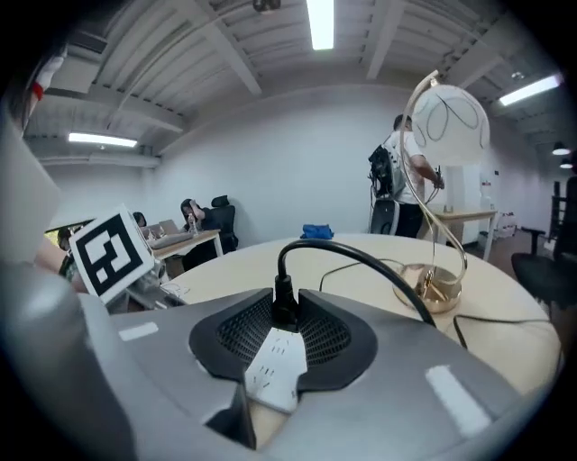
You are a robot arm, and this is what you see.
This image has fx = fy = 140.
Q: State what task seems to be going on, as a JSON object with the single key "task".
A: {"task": "handling a dark cable with the gripper at a table with a lamp"}
Q: How much is the distance from point (387, 191) to the point near (285, 286) (cm)? Roughly is fine. Tell me briefly.
A: Looks like 122 centimeters.
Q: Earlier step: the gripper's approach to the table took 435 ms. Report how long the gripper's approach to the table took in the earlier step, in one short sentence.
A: The approach took 435 ms.
Q: The point near (285, 286) and point (206, 152): which is further from the camera? Answer in a sentence.
A: Point (206, 152) is further away.
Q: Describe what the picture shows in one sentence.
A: A fisheye view from a grey gripper shows a round pale table with a gold-coloured lamp, a blue item and dark cables, in a white-walled room with people and desks in the background.
Q: Who is nearer to the camera, point (387, 191) or point (184, 299)? Answer in a sentence.
A: Point (184, 299) is closer to the camera.
Q: Looking at this photo, would you say point (327, 281) is nearer to the camera than point (369, 316)? (Y/N)
A: N
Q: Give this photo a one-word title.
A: Office
